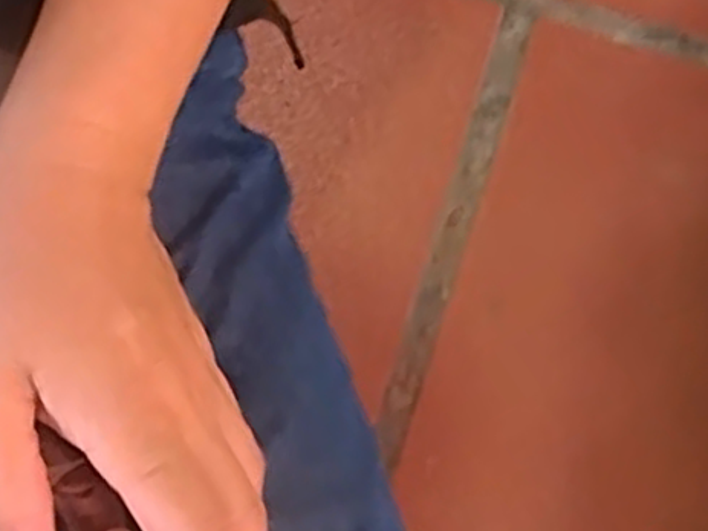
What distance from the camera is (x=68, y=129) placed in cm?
26.7

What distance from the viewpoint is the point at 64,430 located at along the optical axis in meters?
0.25

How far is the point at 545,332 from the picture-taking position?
58.5 cm

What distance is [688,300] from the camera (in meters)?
0.60

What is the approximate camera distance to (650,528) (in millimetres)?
536

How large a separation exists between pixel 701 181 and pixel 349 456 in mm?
352

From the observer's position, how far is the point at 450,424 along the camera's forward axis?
55.0 centimetres

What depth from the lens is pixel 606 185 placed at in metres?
0.62

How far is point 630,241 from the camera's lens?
61.5 cm

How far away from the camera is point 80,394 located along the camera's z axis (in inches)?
9.93

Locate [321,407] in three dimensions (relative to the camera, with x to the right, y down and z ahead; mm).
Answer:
(-13, 53, 366)

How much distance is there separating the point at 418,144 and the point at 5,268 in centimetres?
39.0

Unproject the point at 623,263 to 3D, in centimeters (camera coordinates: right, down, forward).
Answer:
(15.3, 0.1, 60.9)

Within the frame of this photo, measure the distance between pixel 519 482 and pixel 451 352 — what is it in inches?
3.15

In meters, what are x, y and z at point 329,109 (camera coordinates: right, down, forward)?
(-0.017, -0.092, 0.618)
